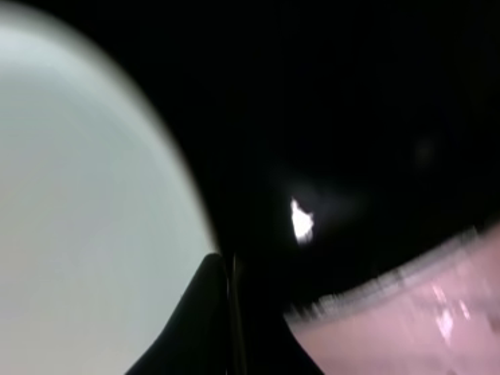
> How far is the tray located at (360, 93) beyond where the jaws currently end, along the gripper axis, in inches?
1.5 inches along the approach axis.
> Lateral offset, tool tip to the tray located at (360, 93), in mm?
It comes to 37 millimeters to the right.
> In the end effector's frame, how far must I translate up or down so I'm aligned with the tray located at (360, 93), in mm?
The gripper should go 32 millimeters up.
